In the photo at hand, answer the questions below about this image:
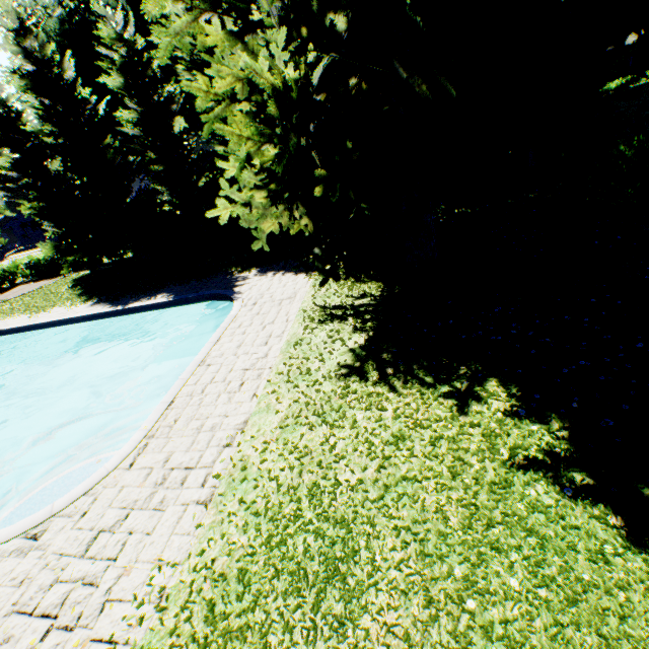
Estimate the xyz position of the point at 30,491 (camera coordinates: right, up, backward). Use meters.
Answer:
(-6.88, -3.91, -7.60)

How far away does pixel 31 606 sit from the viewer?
452cm

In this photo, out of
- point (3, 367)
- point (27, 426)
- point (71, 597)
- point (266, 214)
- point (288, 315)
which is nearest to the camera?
point (71, 597)

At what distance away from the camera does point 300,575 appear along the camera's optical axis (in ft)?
13.1

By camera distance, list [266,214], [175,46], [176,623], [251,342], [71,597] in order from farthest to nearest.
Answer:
[175,46]
[251,342]
[266,214]
[71,597]
[176,623]

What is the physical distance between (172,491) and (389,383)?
4.37 meters

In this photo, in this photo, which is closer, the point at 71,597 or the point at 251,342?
the point at 71,597

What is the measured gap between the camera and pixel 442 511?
166 inches

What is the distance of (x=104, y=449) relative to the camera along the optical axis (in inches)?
302

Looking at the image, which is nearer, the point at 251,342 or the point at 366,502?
the point at 366,502

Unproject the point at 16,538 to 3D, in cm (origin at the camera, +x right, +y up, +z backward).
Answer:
(-527, -367, -556)

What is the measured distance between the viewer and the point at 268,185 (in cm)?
824

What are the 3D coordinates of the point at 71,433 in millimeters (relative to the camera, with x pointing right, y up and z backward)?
(-9094, -3918, -11664)

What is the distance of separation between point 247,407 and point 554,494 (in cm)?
540

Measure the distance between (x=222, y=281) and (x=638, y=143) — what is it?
16.1 m

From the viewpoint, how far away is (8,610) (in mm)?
4551

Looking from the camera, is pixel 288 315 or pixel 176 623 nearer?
pixel 176 623

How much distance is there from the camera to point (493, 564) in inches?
143

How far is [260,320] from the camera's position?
10.4m

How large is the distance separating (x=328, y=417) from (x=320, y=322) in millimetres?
3583

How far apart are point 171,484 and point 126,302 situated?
12855mm

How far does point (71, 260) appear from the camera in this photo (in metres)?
27.0

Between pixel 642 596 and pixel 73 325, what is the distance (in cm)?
2050
